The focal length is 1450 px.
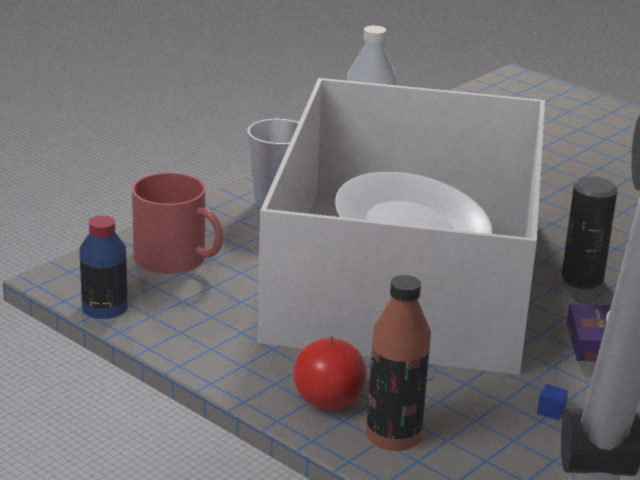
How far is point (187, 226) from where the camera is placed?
1.77m

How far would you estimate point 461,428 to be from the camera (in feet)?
5.00

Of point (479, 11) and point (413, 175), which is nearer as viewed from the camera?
point (413, 175)

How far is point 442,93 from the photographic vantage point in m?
1.90

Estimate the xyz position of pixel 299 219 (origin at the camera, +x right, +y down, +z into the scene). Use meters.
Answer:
(-0.022, -0.022, 1.573)

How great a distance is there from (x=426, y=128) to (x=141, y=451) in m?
0.94

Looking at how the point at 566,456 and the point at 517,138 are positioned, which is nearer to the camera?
the point at 566,456

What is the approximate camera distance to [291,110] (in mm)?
3937

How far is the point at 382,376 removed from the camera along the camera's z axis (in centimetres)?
144.9

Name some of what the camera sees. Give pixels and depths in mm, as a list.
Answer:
- bottle (103, 270): 1658 mm
- mug (171, 226): 1758 mm

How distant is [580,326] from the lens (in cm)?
166.2

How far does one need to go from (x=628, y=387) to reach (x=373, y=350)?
1.117 feet

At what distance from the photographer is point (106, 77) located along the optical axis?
409.3 centimetres

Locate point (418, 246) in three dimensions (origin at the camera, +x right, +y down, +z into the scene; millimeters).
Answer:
(107, 7, 1566)

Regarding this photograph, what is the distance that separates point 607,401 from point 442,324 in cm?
42.8

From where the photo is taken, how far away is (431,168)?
195.4 cm

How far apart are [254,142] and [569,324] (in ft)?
1.58
